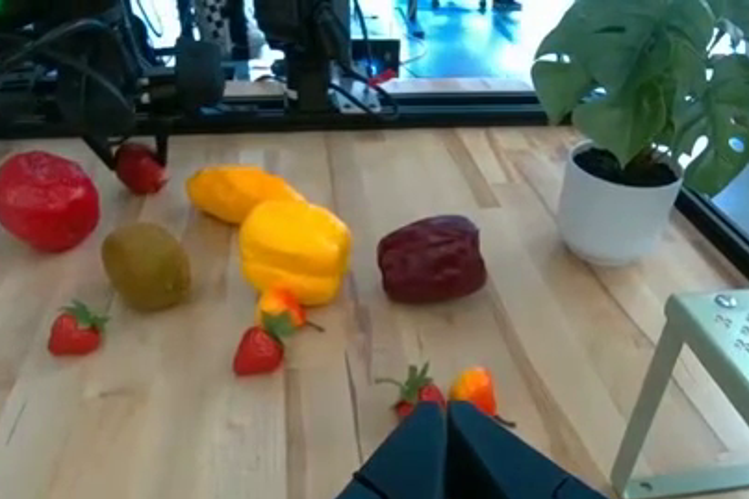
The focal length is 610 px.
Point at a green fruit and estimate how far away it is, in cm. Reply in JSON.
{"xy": [145, 258], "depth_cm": 43.7}
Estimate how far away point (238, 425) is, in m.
0.379
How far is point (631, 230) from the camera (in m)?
0.496
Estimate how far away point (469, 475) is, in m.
0.083
